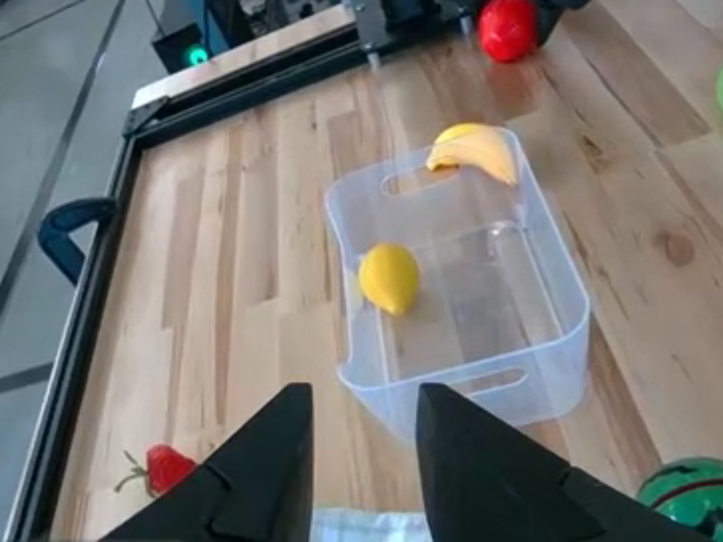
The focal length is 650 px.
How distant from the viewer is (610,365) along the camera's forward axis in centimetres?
40.4

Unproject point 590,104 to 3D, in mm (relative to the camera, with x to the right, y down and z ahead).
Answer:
(198, -144, 583)

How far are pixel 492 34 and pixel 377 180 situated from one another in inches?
9.36

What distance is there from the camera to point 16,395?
2.07 meters

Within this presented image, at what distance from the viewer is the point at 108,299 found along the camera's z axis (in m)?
0.64

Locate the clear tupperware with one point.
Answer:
(475, 299)

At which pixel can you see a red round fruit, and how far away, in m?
(508, 24), 0.647 m

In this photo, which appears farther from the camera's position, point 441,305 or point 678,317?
point 441,305

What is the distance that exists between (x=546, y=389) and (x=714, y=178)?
0.23 metres

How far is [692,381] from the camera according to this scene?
14.94 inches

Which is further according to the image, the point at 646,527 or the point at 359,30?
the point at 359,30

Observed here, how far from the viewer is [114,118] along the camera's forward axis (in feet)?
11.04

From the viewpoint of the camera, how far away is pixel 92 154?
10.389ft

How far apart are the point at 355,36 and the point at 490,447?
79.6 cm

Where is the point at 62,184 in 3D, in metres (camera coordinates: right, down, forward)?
(-1.454, -0.422, 3.057)

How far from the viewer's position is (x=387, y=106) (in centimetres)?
69.8

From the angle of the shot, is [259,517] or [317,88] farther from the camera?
[317,88]

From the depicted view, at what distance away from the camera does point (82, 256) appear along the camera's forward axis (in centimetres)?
71.1

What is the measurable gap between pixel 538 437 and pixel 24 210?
10.431 feet
